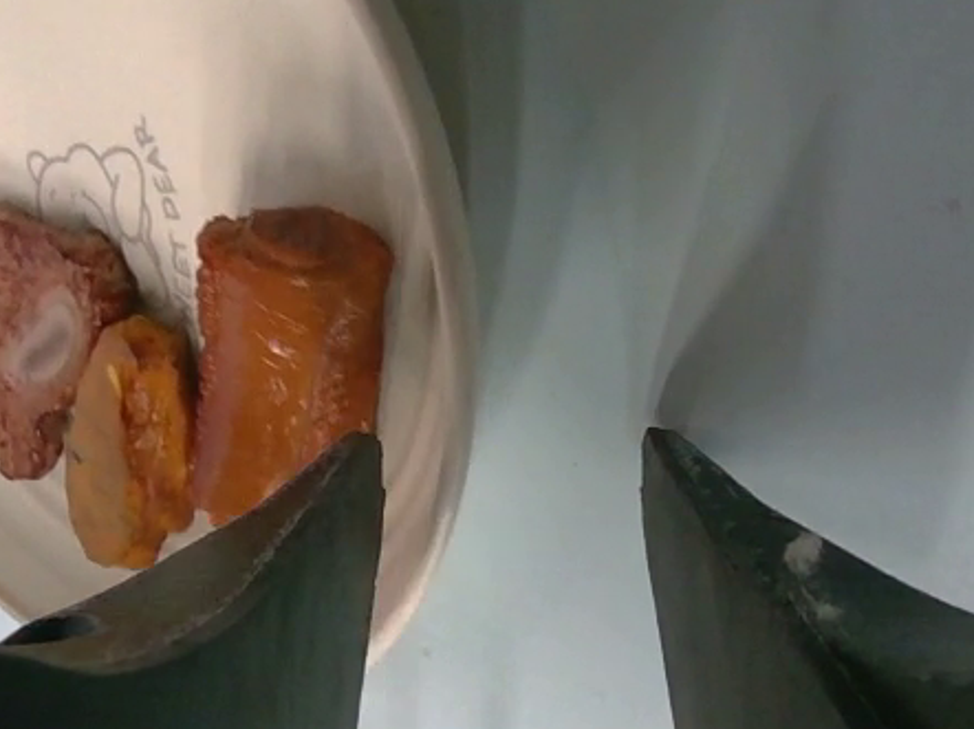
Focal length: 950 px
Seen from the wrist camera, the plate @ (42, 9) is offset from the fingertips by 9.0 cm left.
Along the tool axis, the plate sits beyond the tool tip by 8.2 cm.
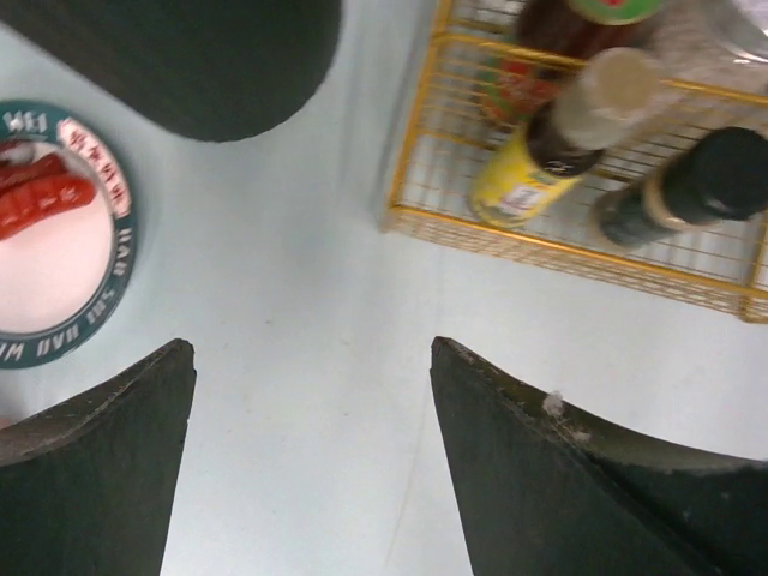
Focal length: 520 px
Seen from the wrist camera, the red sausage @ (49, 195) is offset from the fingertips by 19.0 cm left.
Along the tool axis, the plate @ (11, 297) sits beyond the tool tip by 16.6 cm.
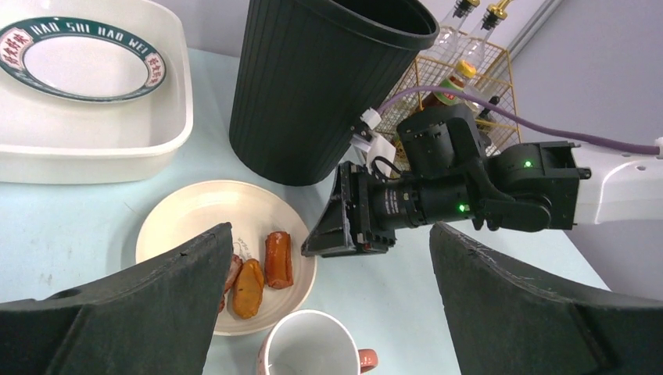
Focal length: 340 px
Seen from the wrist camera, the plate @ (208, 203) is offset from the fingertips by 16.1 cm left.
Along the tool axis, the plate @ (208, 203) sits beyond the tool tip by 18.5 cm.
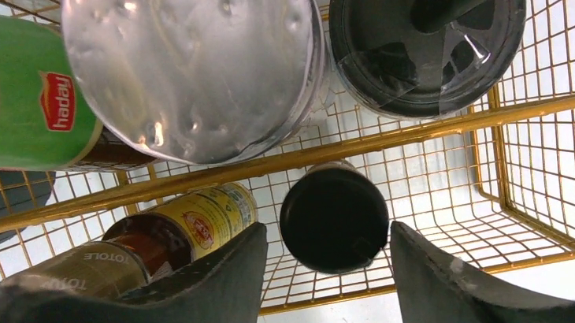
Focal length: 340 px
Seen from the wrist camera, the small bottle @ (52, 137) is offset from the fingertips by 7.0 cm left.
